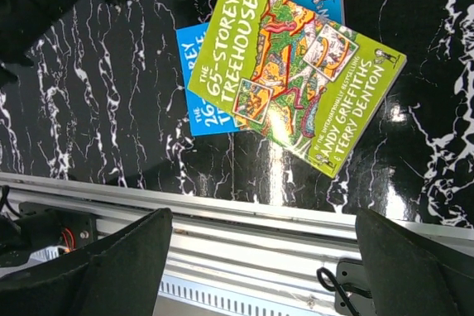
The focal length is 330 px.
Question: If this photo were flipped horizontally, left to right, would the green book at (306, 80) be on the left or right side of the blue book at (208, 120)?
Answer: Left

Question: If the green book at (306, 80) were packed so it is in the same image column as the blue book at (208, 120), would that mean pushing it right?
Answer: No

